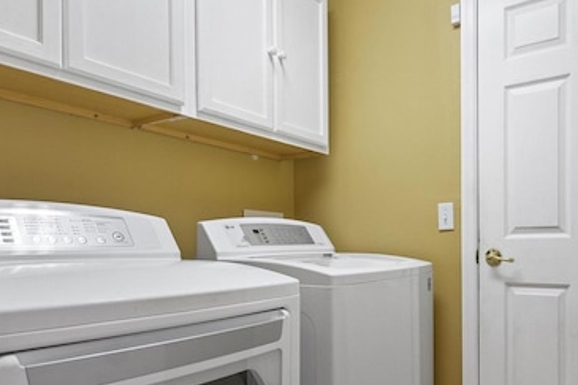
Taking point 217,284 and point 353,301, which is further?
point 353,301

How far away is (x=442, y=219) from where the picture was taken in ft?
6.30

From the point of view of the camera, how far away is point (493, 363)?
5.57 feet

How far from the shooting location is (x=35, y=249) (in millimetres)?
1262

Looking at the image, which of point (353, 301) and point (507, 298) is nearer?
point (353, 301)

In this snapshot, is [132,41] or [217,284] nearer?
[217,284]

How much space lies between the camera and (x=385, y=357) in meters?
1.48

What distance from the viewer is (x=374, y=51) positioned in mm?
2256

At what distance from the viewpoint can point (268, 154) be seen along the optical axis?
2.38 metres

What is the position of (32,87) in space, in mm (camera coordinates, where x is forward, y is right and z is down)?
(1530, -719, -288)

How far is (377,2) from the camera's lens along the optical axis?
89.3 inches

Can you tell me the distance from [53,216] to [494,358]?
5.30 ft

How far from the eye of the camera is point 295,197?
8.25 feet

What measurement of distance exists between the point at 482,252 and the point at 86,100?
153 centimetres

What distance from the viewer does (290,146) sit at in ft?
7.16

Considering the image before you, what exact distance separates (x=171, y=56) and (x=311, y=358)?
3.48 feet

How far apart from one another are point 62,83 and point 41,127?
283 millimetres

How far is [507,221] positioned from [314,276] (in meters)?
0.89

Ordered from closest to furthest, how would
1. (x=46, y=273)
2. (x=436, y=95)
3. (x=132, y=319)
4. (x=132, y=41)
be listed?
(x=132, y=319)
(x=46, y=273)
(x=132, y=41)
(x=436, y=95)

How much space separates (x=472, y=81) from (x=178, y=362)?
1.61 metres

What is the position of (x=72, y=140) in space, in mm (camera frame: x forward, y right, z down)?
(1711, -697, -159)

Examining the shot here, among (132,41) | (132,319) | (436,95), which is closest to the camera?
(132,319)

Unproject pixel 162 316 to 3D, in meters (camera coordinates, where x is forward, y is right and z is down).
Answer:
(0.86, -0.22, 0.23)
